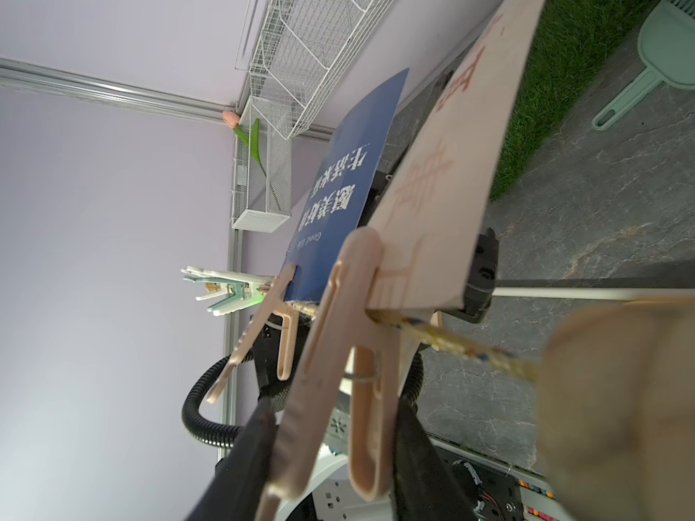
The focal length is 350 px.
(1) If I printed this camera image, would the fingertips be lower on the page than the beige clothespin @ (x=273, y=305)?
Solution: yes
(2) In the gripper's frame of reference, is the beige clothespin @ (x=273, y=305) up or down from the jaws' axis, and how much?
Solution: 3.6 cm down
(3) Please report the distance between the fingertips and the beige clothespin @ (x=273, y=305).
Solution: 10.2 cm
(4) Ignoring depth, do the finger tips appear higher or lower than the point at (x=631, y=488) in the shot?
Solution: higher
